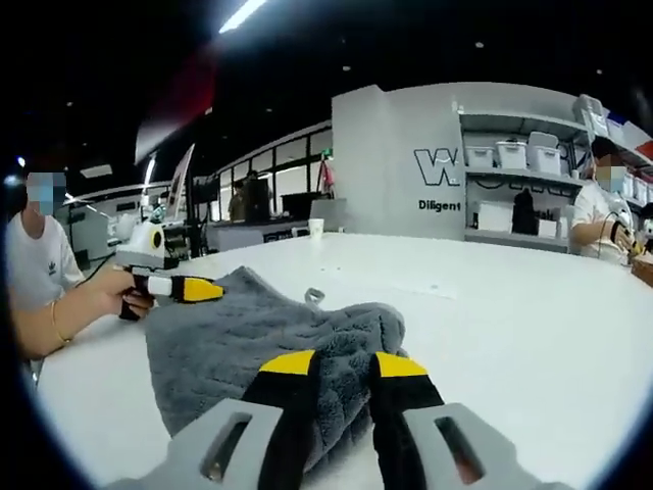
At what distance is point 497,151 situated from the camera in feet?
4.524

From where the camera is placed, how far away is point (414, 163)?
236.9 cm

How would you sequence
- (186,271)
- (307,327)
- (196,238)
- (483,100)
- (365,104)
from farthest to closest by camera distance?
(365,104)
(483,100)
(196,238)
(186,271)
(307,327)

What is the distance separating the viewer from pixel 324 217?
2.555 meters

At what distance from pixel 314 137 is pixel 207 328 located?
426.3cm

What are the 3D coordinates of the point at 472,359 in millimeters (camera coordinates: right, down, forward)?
(122, 93, 149)

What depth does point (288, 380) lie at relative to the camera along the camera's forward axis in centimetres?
7.5

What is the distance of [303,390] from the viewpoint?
0.230 ft

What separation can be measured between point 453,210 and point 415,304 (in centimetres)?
240.6

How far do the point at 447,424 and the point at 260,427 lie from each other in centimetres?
5.9

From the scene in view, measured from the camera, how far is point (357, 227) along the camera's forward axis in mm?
2791

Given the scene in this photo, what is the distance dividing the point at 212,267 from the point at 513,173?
2.108 meters

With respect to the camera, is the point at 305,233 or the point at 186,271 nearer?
the point at 186,271

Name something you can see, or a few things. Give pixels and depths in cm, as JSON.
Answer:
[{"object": "towel", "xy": [235, 342], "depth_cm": 14.6}]

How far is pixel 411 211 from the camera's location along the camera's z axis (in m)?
2.531

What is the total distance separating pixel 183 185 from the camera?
0.499m

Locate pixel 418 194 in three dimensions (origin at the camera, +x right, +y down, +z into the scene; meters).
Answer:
(0.995, -0.749, 2.431)

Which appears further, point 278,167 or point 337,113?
point 278,167
